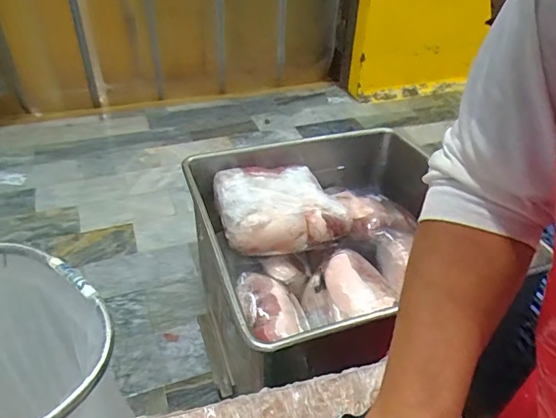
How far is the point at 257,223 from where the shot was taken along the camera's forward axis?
1.073m

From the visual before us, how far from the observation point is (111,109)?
2.448 metres

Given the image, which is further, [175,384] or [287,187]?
[175,384]

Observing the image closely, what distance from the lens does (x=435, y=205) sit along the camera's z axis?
385mm

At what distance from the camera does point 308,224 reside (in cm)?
111.0

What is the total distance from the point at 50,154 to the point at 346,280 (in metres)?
1.731

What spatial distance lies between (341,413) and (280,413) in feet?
0.242

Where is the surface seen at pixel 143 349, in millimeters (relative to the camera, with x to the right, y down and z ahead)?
(-431, 449, 1473)

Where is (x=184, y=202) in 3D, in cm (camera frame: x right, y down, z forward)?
(-41.5, -3.0, 203.0)

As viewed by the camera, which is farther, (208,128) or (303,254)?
(208,128)

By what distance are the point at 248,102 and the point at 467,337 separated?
2516mm

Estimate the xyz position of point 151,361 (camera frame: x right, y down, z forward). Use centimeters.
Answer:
(-38.8, 46.9, 140.9)

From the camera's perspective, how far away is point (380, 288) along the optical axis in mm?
986

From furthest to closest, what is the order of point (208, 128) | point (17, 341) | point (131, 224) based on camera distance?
point (208, 128)
point (131, 224)
point (17, 341)

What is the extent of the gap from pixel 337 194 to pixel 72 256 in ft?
3.459

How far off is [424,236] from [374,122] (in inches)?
93.88

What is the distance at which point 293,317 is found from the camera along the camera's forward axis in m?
0.926

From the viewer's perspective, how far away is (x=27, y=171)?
80.94 inches

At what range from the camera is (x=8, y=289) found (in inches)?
29.30

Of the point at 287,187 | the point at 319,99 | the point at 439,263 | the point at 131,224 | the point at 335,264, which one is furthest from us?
the point at 319,99

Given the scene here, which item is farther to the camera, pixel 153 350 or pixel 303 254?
pixel 153 350

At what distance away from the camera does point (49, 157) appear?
2148mm

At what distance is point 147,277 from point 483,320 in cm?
148.3
